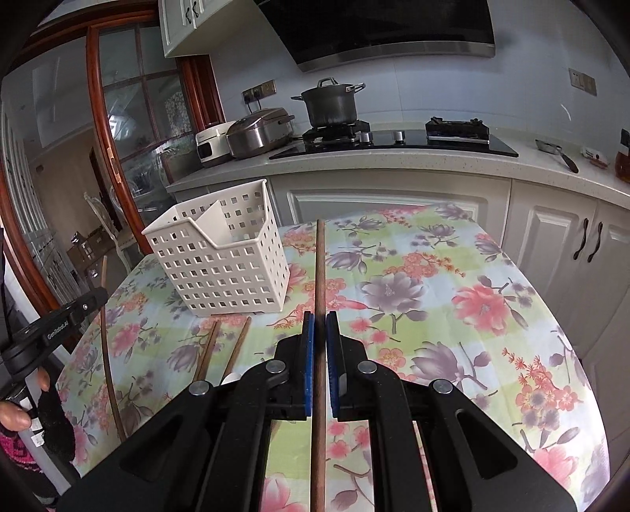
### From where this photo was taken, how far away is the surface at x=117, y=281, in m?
~2.214 metres

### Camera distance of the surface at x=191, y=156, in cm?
~141.1 centimetres

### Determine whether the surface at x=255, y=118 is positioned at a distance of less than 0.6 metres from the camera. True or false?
False

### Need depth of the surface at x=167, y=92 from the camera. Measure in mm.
~1085 millimetres

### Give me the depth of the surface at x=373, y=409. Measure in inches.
~2.4 inches

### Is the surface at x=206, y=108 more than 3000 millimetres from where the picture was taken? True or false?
False

